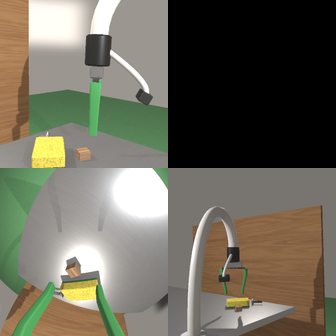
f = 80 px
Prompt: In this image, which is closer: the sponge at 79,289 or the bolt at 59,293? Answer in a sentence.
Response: Of the sponge at 79,289 and the bolt at 59,293, the lower depth value goes to the sponge.

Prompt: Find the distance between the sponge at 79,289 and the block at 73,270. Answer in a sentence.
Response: The direct distance between the sponge at 79,289 and the block at 73,270 works out to 6.4 centimeters.

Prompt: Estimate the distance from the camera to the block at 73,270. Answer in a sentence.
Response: The distance from the camera to the block at 73,270 is 17.8 centimeters.

